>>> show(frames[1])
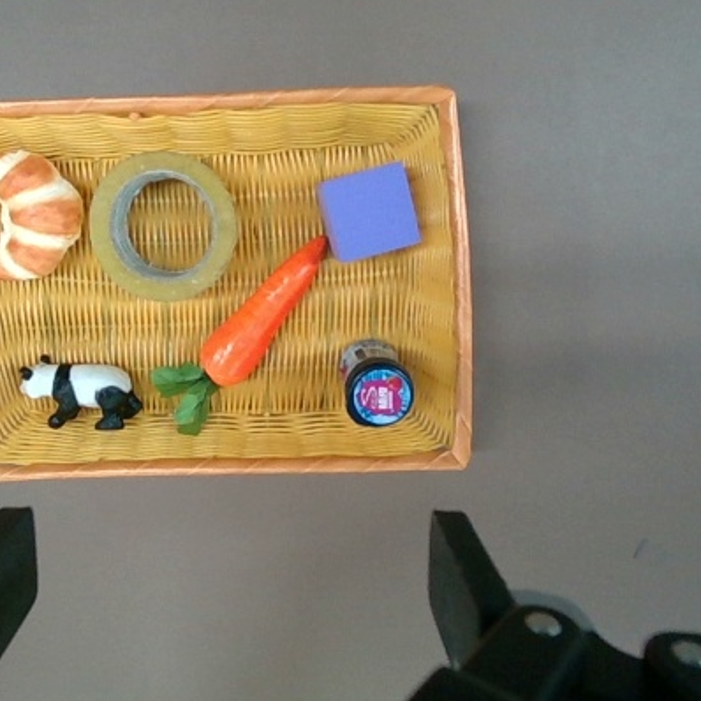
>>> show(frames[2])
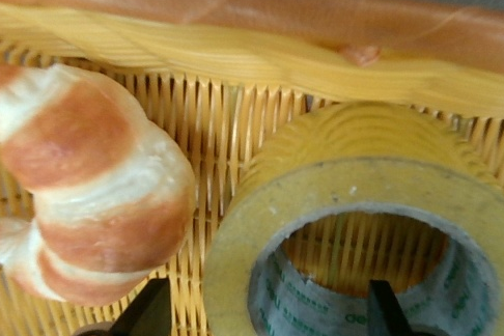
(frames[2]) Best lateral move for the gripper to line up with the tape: right.
